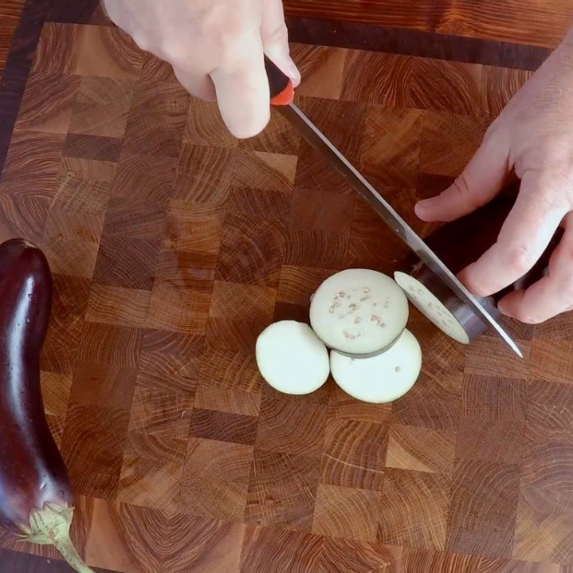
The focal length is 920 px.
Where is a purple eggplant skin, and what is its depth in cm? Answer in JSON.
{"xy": [6, 386], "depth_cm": 55.3}
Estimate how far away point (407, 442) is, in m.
0.59
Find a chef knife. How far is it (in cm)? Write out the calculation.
Position in the image: (374, 197)
Edge pixels: (264, 56), (520, 354)
Size in pixels = √((520 − 264)² + (354 − 56)²) = 393 px
Actual size ≈ 22.9 cm
Distance = focal length × actual size / size in pixels = 920 × 22.9 / 393 = 53.6 cm
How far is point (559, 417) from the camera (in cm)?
58.8
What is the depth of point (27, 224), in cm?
61.5
